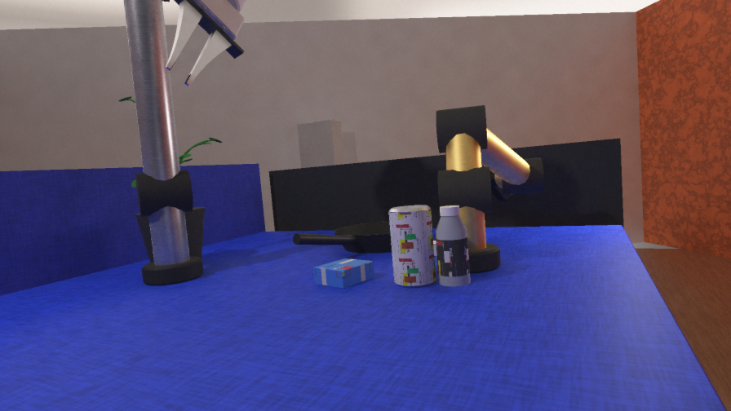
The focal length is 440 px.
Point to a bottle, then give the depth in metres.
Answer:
(452, 248), 0.659 metres

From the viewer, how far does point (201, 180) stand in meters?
1.335

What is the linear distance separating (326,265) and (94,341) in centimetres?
34.6

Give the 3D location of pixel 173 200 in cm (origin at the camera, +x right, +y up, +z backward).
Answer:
(-37.0, 1.0, -84.8)

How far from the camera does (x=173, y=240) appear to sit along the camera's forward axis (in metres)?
0.856

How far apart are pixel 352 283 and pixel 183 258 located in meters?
0.373

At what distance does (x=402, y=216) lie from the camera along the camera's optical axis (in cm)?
66.3

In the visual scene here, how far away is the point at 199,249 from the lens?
3.296 ft

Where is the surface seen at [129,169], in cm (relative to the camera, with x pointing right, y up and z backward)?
(-60.3, 9.3, -112.4)

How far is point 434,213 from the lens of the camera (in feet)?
4.560

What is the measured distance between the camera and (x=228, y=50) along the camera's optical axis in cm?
64.2

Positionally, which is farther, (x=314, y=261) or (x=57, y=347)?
(x=314, y=261)

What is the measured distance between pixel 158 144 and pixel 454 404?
2.381 feet

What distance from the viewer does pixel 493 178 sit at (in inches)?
43.67

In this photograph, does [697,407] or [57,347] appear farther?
[57,347]

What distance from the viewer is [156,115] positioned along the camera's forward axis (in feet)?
2.707

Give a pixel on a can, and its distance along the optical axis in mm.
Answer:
(412,246), 664 mm

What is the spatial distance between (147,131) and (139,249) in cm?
44.0

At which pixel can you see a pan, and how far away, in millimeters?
(353, 240), 969 millimeters

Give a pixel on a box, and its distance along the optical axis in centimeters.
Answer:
(343, 272), 70.3 centimeters
